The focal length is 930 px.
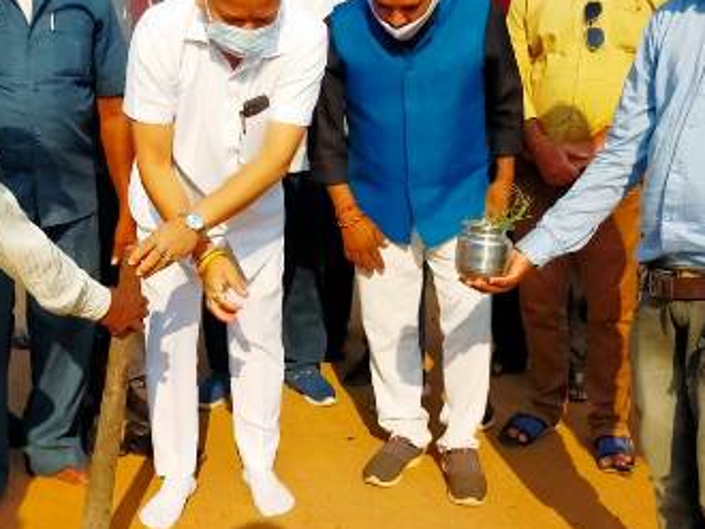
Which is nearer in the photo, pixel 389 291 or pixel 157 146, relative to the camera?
pixel 157 146

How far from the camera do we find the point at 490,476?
4.00 metres

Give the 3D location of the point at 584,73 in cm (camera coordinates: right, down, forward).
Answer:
(96, -79, 394)

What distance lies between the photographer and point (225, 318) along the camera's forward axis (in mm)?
3210

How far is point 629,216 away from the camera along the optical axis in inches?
160

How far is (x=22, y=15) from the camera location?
10.8 ft

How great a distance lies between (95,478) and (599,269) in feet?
7.62

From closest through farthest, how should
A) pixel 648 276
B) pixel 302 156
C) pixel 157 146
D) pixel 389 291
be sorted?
pixel 648 276, pixel 157 146, pixel 389 291, pixel 302 156

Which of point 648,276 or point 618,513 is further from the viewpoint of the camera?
point 618,513

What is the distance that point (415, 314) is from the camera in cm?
391

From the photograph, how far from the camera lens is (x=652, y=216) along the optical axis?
257cm

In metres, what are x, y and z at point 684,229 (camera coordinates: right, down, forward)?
(0.87, -0.09, 2.46)

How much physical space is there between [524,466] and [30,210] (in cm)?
235

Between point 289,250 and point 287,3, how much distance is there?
5.89ft

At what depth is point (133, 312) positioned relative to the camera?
8.65 feet

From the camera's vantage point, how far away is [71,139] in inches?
136

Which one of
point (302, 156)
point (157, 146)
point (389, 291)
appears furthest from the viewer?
point (302, 156)

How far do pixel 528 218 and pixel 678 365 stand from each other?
71.1 inches

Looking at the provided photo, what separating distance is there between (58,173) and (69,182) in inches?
2.3

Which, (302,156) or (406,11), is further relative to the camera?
(302,156)

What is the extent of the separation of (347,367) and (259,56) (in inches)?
96.8

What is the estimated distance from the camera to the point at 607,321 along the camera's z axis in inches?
162

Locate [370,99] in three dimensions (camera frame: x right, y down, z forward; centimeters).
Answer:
(7, -64, 365)
